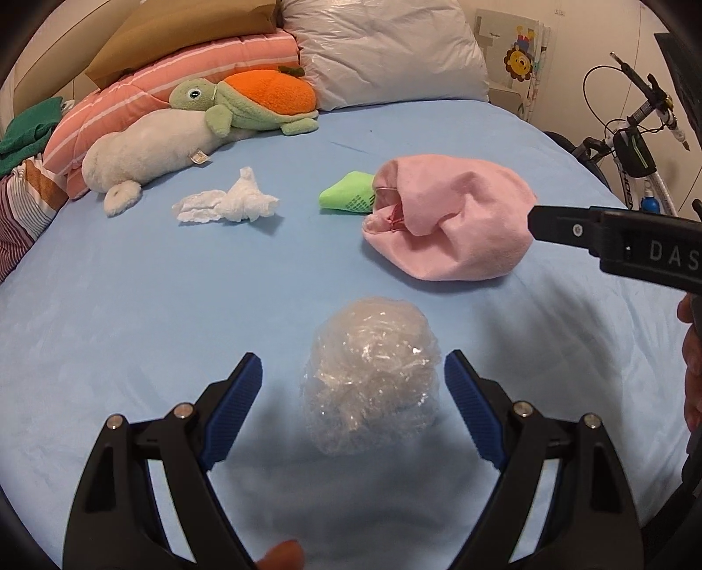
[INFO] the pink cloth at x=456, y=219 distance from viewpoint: 17.4 cm
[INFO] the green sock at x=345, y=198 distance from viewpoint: 23.5 cm
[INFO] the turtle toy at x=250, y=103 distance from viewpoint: 30.4 cm
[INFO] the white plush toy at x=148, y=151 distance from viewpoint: 26.3 cm
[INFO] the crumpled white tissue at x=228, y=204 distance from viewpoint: 22.7 cm
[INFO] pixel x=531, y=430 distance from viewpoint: 6.0 cm
